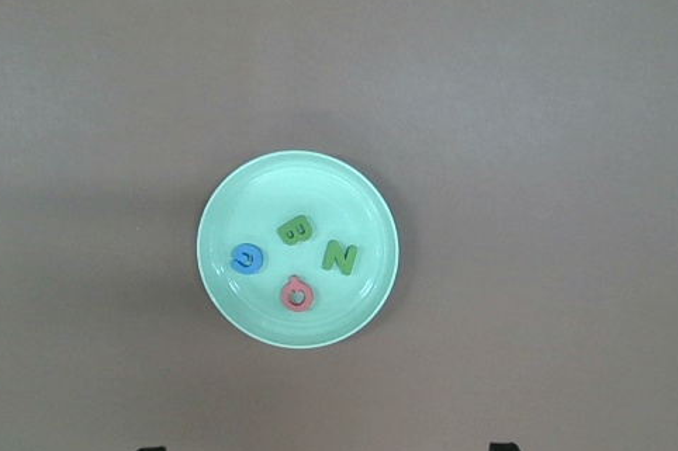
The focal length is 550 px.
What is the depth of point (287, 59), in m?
0.525
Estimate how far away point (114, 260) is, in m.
0.565
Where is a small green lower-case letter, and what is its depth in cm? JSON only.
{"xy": [335, 255], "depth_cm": 55.4}
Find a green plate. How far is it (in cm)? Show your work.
Position in the image: (320, 222)
Edges: (197, 249), (398, 249)
Size in the image = 398 - 197 = 201 px
True size: about 19.7 cm
Depth = focal length * true size / size in the image = 550 * 19.7 / 201 = 53.9 cm
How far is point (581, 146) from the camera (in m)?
0.537
